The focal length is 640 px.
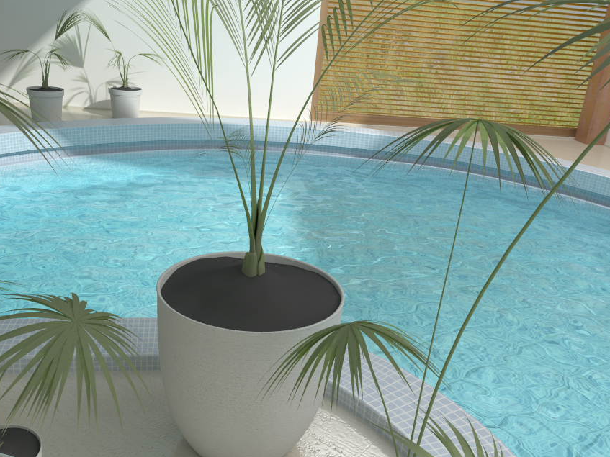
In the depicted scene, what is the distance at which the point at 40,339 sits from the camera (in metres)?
1.49

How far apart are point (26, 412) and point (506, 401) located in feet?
7.64

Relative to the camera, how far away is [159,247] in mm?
4856

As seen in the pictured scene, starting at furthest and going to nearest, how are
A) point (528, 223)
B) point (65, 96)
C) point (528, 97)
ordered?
point (528, 97), point (65, 96), point (528, 223)

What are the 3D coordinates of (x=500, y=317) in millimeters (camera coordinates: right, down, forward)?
(1310, 594, 4288)

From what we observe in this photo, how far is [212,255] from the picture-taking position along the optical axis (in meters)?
2.50

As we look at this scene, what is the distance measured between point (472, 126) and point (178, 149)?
661 centimetres

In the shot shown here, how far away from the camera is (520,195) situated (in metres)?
7.31

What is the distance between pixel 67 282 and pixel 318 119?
5584 millimetres

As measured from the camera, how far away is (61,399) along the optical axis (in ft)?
8.44

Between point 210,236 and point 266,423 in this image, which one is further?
point 210,236

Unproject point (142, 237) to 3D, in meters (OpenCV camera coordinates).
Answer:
(-1.29, 0.07, 5.02)

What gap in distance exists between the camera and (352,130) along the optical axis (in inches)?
324

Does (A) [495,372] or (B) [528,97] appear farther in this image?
(B) [528,97]

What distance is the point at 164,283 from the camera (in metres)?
2.28

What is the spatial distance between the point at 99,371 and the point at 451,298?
2587 millimetres

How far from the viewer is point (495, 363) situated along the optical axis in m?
3.70

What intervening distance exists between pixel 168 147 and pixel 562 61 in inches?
390

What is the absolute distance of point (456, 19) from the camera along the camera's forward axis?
920cm

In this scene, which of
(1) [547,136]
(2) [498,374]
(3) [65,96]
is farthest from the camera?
(1) [547,136]

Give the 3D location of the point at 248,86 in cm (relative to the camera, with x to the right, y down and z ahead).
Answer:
(-18, -47, 210)

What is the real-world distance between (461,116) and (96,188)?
1130 centimetres

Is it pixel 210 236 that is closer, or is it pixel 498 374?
pixel 498 374
